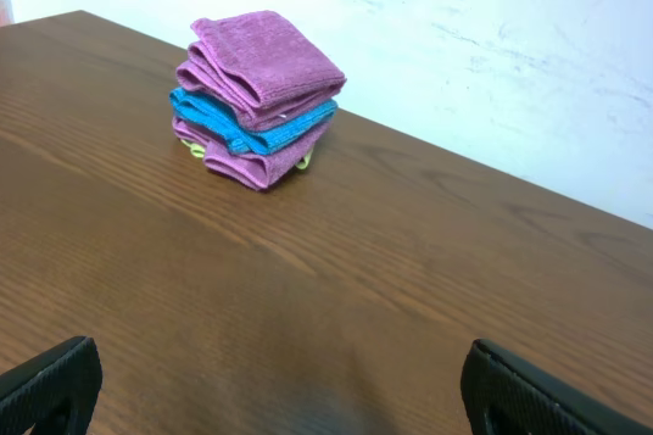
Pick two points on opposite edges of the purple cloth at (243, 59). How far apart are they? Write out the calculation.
True span: about 13.5 cm
Edges: (193, 26), (315, 106)
Span in the image = sqrt((315 - 193)^2 + (106 - 26)^2) = 146 px
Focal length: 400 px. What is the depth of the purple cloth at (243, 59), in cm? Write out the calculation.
Depth = focal length * true span / span in the image = 400 * 13.5 / 146 = 37.0 cm
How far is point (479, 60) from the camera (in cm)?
54.2
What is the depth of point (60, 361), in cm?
8.0
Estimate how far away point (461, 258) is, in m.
0.40
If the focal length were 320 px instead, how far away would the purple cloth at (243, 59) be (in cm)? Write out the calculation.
Depth = focal length * true span / span in the image = 320 * 13.5 / 146 = 29.6 cm
